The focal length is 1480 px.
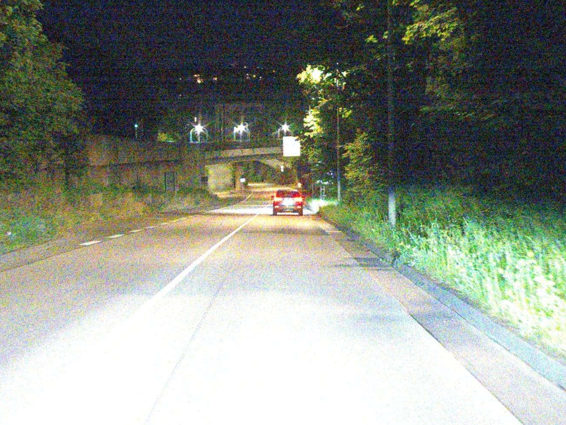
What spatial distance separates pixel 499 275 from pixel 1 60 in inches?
723

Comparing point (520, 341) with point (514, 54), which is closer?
point (520, 341)

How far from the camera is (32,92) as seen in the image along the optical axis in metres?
41.1

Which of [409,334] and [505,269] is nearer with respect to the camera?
[409,334]

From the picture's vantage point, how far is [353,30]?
59411 mm

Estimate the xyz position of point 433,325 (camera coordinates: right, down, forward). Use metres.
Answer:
(1.66, 1.23, 16.24)

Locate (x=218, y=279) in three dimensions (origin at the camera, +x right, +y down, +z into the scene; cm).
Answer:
(-105, 109, 2424)

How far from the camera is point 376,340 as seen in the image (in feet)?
48.3

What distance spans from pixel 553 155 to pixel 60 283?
9331mm

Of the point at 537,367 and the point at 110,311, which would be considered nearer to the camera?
the point at 537,367

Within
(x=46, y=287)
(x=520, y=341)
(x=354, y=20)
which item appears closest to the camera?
(x=520, y=341)

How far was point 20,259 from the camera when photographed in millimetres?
29139

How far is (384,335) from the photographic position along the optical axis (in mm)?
15220

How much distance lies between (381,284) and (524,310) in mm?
10096

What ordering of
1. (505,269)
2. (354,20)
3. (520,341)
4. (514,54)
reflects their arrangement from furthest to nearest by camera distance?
(354,20), (514,54), (505,269), (520,341)

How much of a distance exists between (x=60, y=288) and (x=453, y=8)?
47.3 feet

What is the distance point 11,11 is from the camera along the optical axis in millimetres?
29544

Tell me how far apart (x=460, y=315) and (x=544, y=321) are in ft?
13.8

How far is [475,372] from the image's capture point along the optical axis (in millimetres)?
12230

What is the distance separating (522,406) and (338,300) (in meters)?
9.30

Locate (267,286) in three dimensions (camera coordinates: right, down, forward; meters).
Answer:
(-0.23, 1.11, 22.39)

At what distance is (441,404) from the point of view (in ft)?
34.4

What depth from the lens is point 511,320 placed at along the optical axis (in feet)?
48.5
